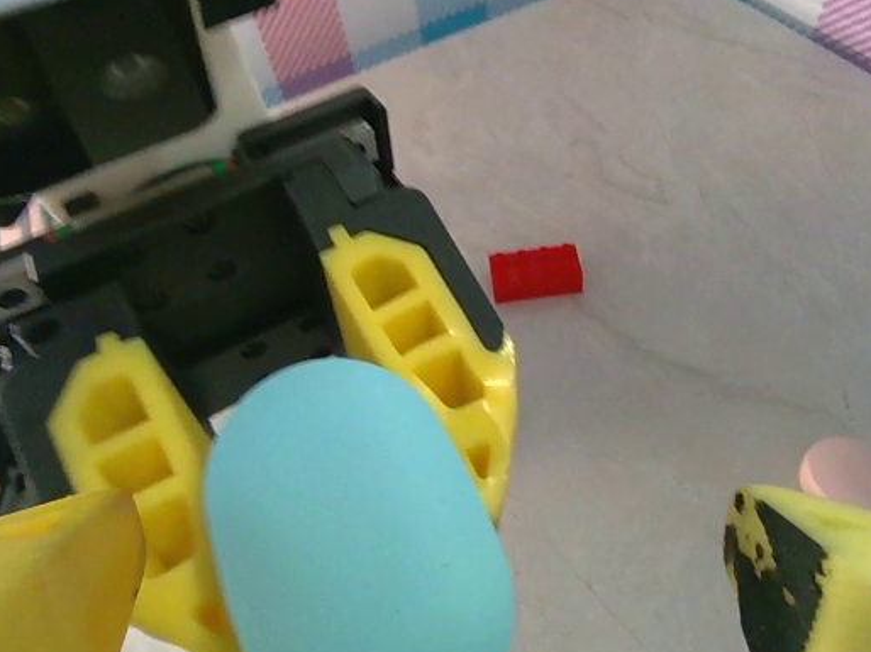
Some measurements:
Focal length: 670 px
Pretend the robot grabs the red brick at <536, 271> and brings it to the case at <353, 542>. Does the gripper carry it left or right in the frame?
left

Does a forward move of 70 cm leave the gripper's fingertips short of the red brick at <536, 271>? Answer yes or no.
No

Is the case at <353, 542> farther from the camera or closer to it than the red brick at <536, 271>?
closer

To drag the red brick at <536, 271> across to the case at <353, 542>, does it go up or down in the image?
down

